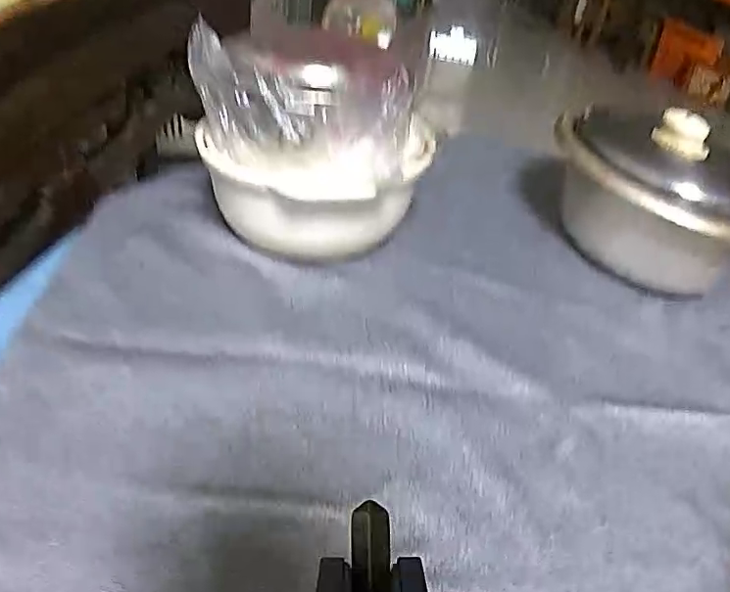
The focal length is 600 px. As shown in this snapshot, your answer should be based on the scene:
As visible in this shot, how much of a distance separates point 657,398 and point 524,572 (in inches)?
7.15

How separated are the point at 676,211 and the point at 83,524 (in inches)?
17.75

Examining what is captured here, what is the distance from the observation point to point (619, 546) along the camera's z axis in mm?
294

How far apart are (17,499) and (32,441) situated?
0.040 m

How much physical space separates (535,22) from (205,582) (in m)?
4.746

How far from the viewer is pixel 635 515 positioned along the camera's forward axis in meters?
0.312

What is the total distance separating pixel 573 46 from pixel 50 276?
414.8cm

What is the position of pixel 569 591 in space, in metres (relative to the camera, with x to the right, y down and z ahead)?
(0.108, 0.149, 0.272)

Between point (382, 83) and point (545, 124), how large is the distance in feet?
7.333

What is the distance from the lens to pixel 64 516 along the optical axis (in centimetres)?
27.5

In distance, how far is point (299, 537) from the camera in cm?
28.4

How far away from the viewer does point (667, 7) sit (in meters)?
3.405

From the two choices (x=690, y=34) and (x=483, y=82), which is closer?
(x=483, y=82)

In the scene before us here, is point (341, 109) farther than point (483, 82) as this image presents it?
No

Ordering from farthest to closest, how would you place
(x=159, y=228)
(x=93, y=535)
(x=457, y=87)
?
(x=457, y=87)
(x=159, y=228)
(x=93, y=535)

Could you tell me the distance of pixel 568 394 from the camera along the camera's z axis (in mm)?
381

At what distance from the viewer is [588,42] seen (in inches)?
154.00

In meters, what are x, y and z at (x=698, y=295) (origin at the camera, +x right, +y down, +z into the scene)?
(0.302, -0.014, 0.491)

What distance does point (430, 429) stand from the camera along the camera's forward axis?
347 mm

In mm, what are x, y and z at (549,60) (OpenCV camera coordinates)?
(1081, -1464, 3323)

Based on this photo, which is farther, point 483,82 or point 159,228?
point 483,82

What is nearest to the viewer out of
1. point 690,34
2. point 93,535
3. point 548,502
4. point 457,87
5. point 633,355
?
point 93,535

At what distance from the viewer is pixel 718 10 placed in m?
3.114
